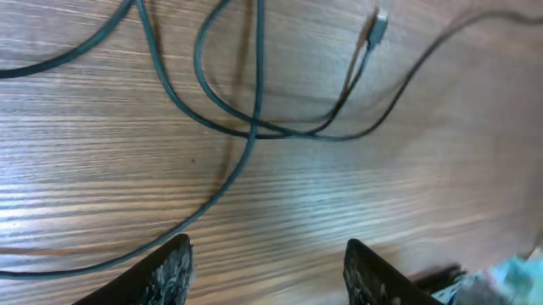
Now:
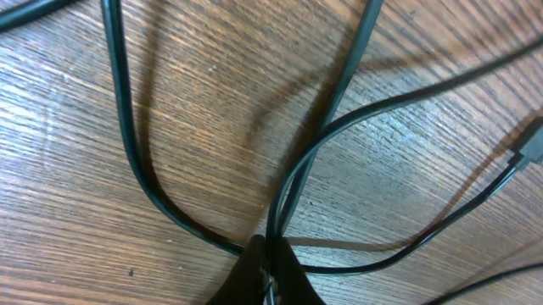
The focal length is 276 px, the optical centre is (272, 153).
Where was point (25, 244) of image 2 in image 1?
[136, 156]
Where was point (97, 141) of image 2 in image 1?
[152, 83]
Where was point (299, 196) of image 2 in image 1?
[262, 80]
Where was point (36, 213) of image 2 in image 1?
[136, 135]
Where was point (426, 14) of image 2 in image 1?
out of view
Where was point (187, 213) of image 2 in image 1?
[208, 111]
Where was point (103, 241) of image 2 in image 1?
[172, 143]
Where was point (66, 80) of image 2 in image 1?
[129, 55]
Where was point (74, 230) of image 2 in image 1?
[156, 140]
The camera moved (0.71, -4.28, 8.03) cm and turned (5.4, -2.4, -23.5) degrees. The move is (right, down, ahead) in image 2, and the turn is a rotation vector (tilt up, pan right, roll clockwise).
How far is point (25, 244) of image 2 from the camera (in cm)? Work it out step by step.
Same point in image 1: (136, 156)
Lens distortion: small
Without the rotation = (136, 156) rotated by (-5.4, 2.4, 23.5) degrees = (155, 130)
Disparity in x = 155 − 25 = 130 px
Pixels from centre = 155 − 272 = -117 px
Depth = (focal length × move right − pixels from centre × move ahead) / disparity = (276 × 0.71 − (-117) × 8.03) / 130 = (195.96 − (-939.51)) / 130 = 1135.47 / 130 = 8.7 cm
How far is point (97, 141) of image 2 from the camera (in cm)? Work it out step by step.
Same point in image 1: (152, 83)
Lens distortion: small
Without the rotation = (152, 83) rotated by (-5.4, 2.4, 23.5) degrees = (199, 73)
Disparity in x = 199 − 97 = 102 px
Pixels from centre = 199 − 272 = -73 px
Depth = (focal length × move right − pixels from centre × move ahead) / disparity = (276 × 0.71 − (-73) × 8.03) / 102 = (195.96 − (-586.19)) / 102 = 782.15 / 102 = 7.7 cm
